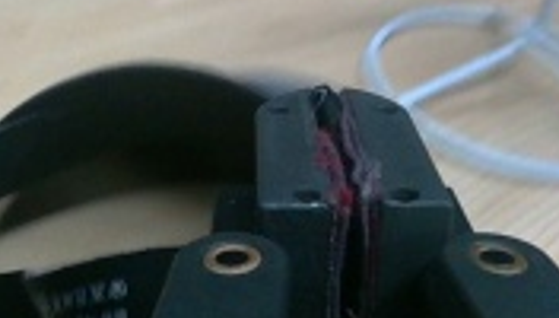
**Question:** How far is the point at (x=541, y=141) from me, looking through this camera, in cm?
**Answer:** 31.8 cm.

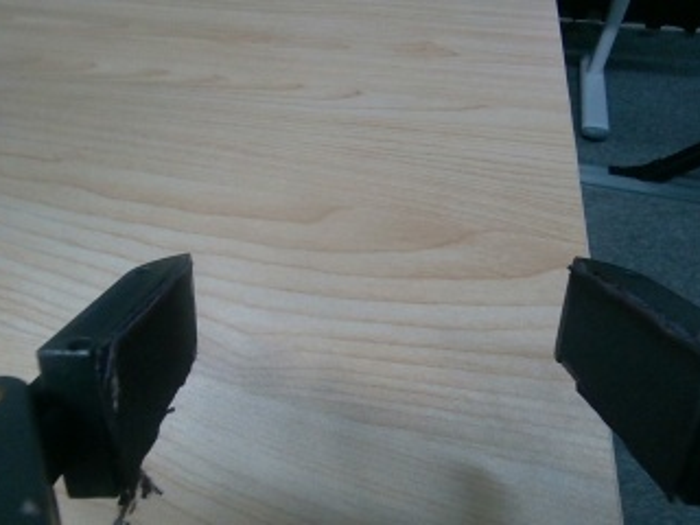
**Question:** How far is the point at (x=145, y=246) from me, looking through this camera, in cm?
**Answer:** 17.5 cm.

